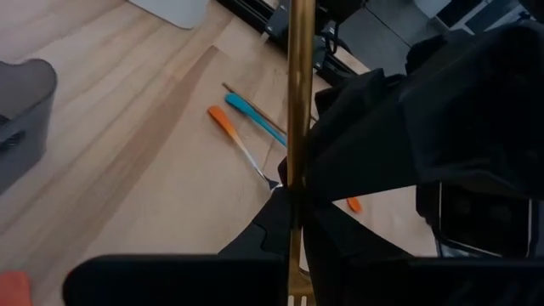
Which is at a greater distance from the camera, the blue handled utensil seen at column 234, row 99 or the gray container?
the blue handled utensil
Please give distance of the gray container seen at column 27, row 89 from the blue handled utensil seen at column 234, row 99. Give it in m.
roughly 0.223 meters
